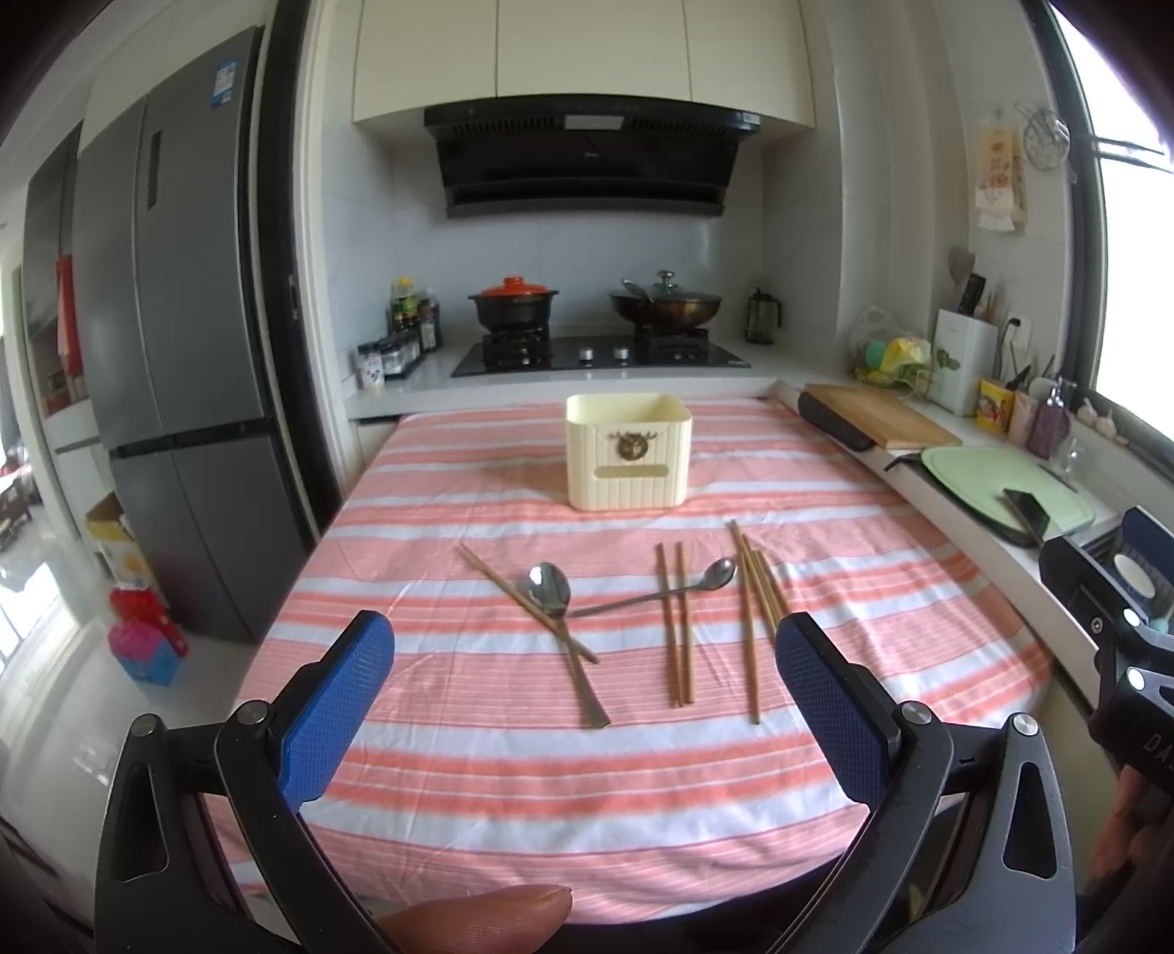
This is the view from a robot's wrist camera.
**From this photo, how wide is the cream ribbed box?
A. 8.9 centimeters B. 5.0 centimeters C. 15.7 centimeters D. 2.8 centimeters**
C

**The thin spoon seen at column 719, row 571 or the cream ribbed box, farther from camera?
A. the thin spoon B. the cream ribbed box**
B

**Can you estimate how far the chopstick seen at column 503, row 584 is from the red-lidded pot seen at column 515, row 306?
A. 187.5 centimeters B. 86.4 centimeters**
B

